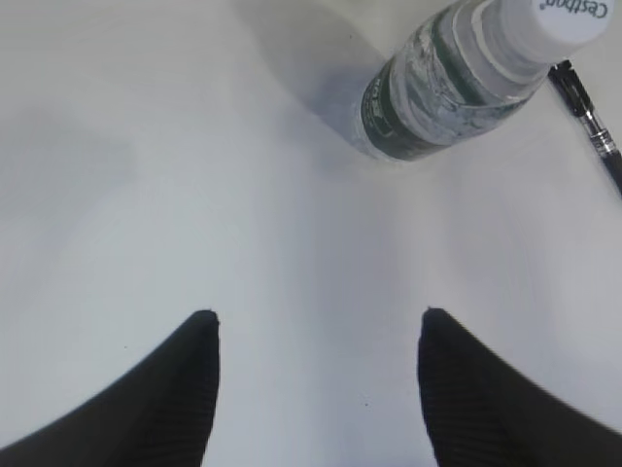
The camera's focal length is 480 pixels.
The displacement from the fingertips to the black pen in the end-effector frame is 17.1 centimetres right, 4.5 centimetres up and 25.1 centimetres forward.
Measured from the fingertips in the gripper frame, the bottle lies 6.0 centimetres right, 6.4 centimetres up and 8.7 centimetres forward.
